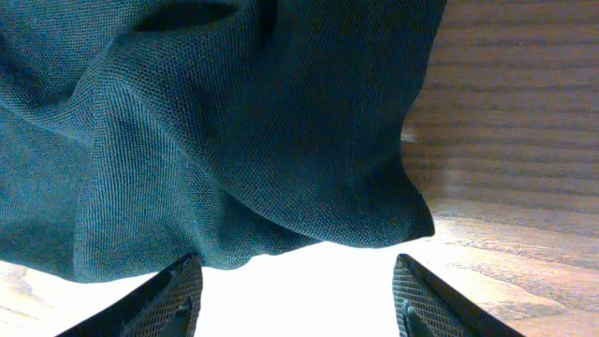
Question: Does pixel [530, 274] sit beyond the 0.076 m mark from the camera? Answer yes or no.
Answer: Yes.

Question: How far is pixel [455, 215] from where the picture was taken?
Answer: The depth of pixel [455, 215] is 0.10 m.

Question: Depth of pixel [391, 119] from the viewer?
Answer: The estimated depth of pixel [391, 119] from the camera is 0.09 m.

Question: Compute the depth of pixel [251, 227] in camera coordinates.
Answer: From the lens, pixel [251, 227] is about 0.10 m away.

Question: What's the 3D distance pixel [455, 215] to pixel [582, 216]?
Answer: A straight line from pixel [455, 215] to pixel [582, 216] would be 0.04 m long.

